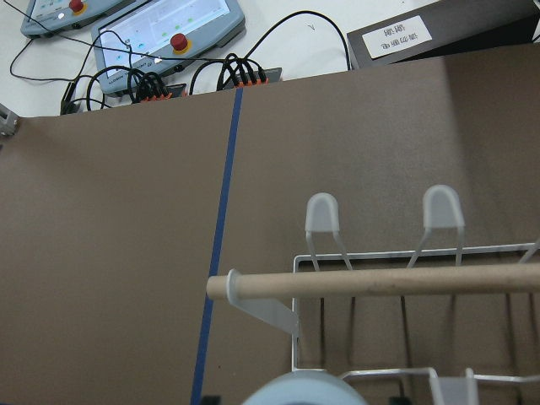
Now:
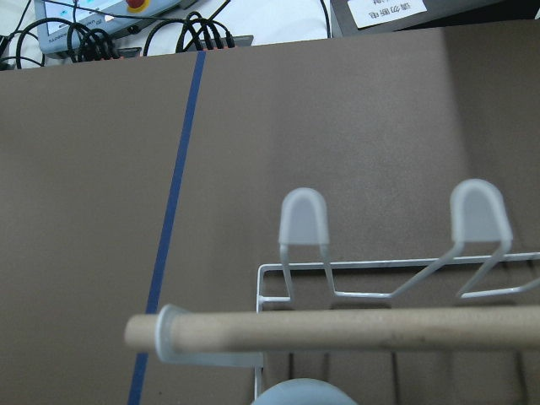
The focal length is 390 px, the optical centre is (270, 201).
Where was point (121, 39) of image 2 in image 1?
[168, 77]
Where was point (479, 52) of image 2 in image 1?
[475, 77]
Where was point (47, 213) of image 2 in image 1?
[120, 225]
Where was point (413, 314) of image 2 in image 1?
[390, 271]
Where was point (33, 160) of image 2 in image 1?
[107, 184]
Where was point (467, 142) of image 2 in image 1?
[466, 154]
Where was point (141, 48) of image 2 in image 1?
[186, 84]
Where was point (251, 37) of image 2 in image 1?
[280, 69]
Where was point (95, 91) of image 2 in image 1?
[154, 125]
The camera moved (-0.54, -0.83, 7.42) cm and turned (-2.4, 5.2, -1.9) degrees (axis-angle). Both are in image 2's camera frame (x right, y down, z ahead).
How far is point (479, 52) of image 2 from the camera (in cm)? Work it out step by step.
Same point in image 1: (475, 77)
Lens distortion: small
Corrected for the turn = (475, 77) rotated by (2.4, -5.2, 1.9) degrees = (438, 71)
Parallax in x = 438 − 479 = -41 px
Pixels from centre = 438 − 270 = 168 px
Depth = (focal length × move right − pixels from centre × move ahead) ÷ parallax = (390 × (-0.54) − 168 × 7.42) ÷ (-41) = (-210.6 − 1246.56) ÷ (-41) = -1457.16 ÷ (-41) = 35.5 cm
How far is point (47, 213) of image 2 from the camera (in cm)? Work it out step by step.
Same point in image 1: (120, 225)
Lens distortion: small
Corrected for the turn = (120, 225) rotated by (2.4, -5.2, 1.9) degrees = (78, 203)
Parallax in x = 78 − 47 = 31 px
Pixels from centre = 78 − 270 = -192 px
Depth = (focal length × move right − pixels from centre × move ahead) ÷ parallax = (390 × (-0.54) − (-192) × 7.42) ÷ 31 = (-210.6 − (-1424.64)) ÷ 31 = 1214.04 ÷ 31 = 39.2 cm
